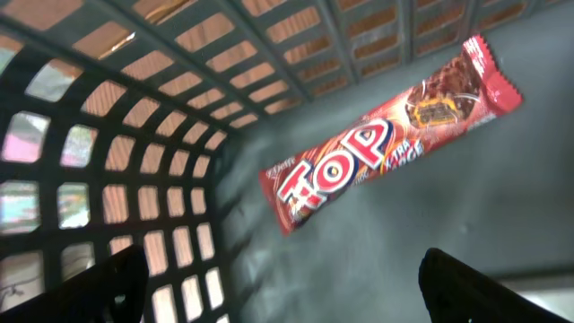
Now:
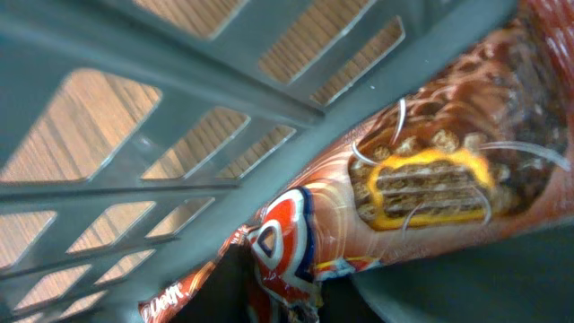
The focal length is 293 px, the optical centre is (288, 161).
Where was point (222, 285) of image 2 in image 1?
on the gripper
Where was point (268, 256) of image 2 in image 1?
moved
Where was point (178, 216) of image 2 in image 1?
[285, 102]
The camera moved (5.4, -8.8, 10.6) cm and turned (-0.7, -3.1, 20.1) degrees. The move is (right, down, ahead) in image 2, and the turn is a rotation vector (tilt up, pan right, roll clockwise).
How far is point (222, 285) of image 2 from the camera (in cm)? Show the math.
In image 1: it moves with the camera, so can't triangulate
Depth by eye ~ 6.7 cm
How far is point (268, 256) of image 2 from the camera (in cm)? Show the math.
In image 1: it moved, so can't triangulate
Depth by eye ~ 8.1 cm
